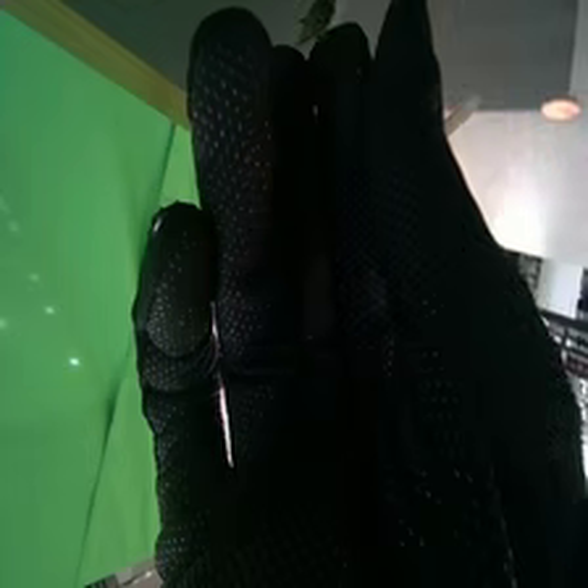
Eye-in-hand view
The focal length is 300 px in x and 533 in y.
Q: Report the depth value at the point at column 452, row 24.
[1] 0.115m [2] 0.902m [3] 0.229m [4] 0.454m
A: 1
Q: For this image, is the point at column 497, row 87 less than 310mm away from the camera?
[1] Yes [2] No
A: 1
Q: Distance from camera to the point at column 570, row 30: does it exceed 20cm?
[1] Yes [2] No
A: 2
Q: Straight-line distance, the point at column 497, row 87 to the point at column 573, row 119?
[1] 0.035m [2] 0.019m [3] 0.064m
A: 1
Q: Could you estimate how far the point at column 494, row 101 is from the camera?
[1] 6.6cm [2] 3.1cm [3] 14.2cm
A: 3
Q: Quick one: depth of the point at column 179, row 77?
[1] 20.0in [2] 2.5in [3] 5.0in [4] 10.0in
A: 4
